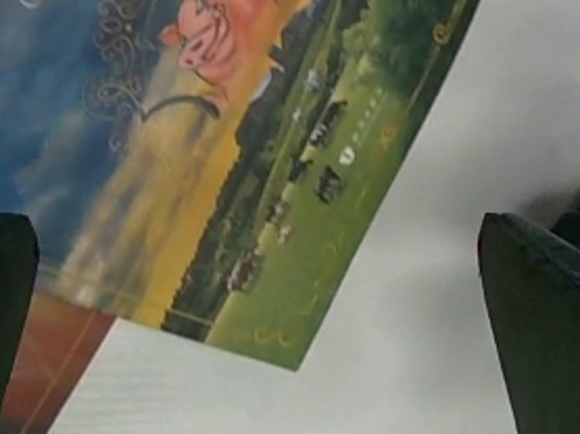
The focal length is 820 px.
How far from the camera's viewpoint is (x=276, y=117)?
20.9cm

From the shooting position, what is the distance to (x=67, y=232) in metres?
0.183

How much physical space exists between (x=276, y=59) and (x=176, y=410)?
106 millimetres

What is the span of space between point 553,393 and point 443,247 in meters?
0.184

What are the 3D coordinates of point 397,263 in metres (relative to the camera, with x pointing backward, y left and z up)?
(-0.285, -0.037, -0.016)

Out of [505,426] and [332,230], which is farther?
[505,426]

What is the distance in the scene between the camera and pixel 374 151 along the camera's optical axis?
9.23 inches

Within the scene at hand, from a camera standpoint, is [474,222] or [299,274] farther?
[474,222]

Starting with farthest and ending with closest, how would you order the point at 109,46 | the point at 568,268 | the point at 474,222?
the point at 474,222 → the point at 109,46 → the point at 568,268

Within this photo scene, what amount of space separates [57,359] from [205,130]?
66 millimetres

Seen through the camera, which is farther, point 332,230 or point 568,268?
point 332,230

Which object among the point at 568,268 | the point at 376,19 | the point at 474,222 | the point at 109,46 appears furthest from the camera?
the point at 474,222

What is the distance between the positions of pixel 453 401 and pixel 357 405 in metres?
0.057

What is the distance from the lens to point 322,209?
230 millimetres

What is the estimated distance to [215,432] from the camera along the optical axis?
0.254 m

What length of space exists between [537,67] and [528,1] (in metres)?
0.027

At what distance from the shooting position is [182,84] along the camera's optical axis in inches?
7.41

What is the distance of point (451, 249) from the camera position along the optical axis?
0.993 feet

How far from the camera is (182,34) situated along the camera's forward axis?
184 millimetres

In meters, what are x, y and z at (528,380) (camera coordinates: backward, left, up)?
(-0.128, -0.037, -0.025)

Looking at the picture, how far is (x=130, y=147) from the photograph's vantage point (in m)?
0.185

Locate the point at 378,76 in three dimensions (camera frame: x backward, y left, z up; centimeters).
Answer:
(-22.6, -2.5, 3.9)

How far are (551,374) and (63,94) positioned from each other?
11.1 centimetres
